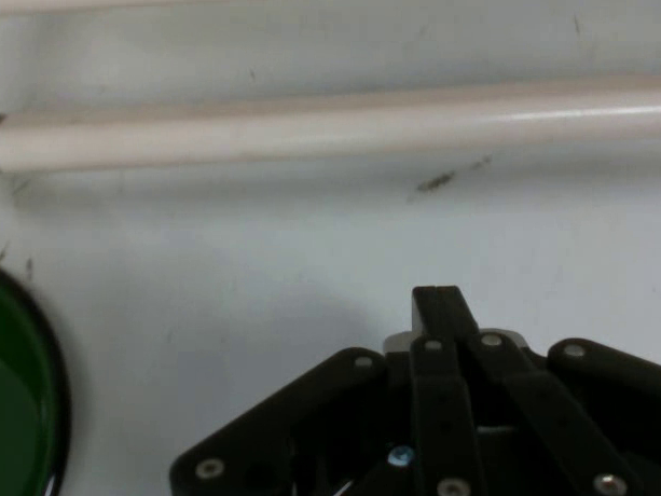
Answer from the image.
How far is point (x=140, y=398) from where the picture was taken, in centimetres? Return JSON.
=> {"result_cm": 27.2}
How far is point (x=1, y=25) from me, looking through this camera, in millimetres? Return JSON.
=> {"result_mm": 342}
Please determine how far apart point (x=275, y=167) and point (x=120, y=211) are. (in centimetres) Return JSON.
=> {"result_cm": 7.4}
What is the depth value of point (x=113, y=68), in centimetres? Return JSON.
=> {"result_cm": 33.1}
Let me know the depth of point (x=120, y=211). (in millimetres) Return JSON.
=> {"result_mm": 302}
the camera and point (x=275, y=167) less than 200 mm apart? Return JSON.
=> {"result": false}
